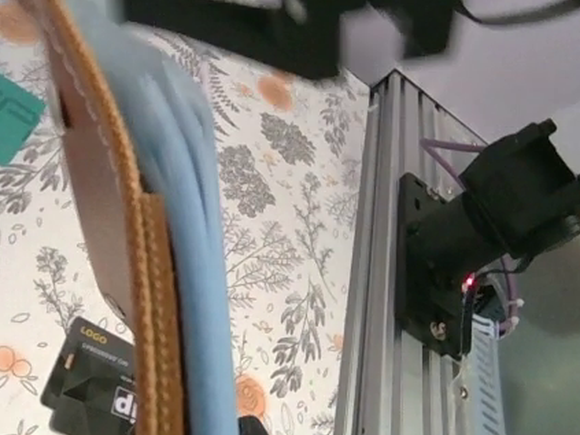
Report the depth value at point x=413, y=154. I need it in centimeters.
~68.0 cm
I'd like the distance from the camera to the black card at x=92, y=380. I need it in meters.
~0.289 m
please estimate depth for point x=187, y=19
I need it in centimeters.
~16.1 cm
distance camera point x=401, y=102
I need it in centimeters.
~75.4 cm
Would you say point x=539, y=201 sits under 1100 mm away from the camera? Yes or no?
yes
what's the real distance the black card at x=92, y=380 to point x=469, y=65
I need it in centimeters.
~64.5 cm
